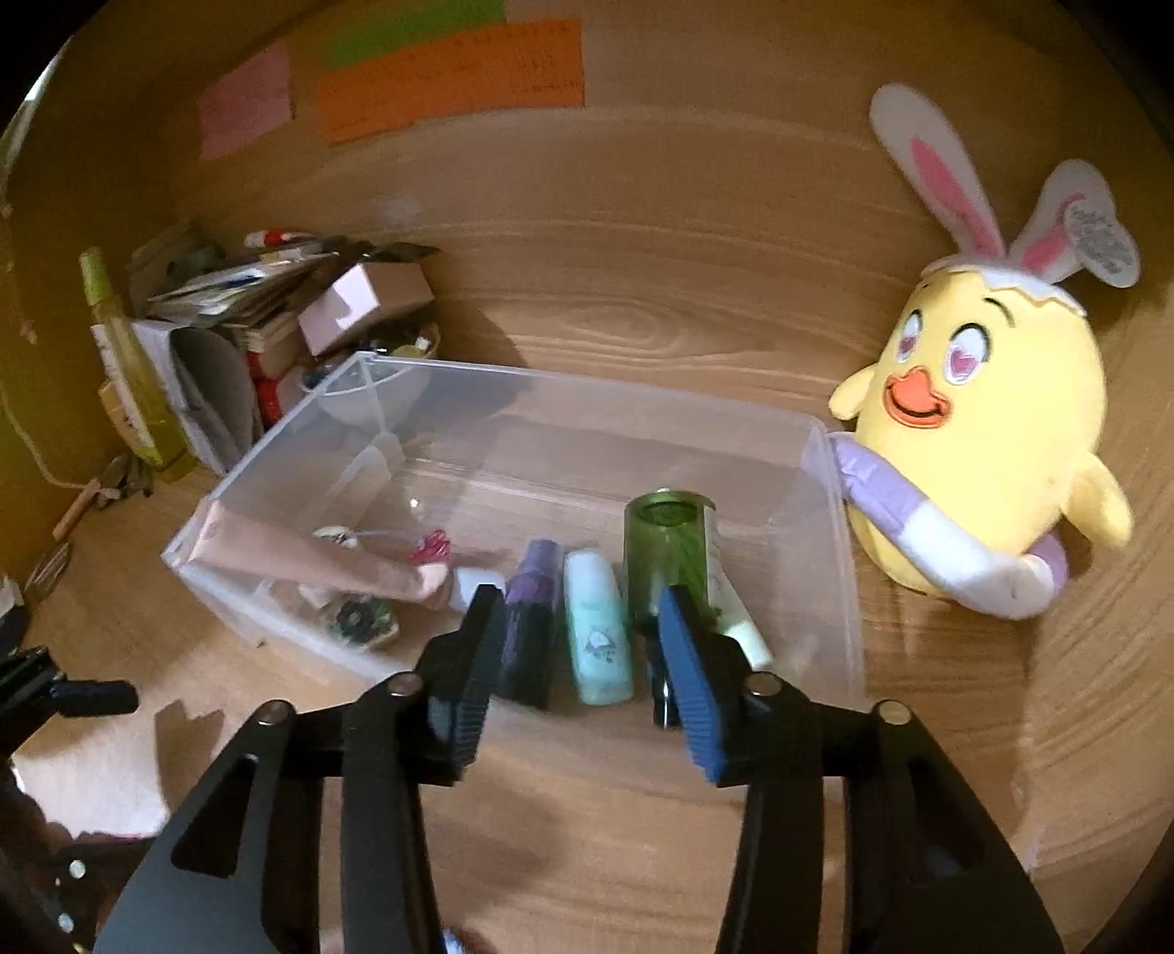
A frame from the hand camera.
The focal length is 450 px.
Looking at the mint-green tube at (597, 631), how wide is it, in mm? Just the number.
24
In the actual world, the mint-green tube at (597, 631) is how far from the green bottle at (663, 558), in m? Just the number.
0.040
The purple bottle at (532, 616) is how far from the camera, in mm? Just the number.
177
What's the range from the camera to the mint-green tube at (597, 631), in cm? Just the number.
17.6
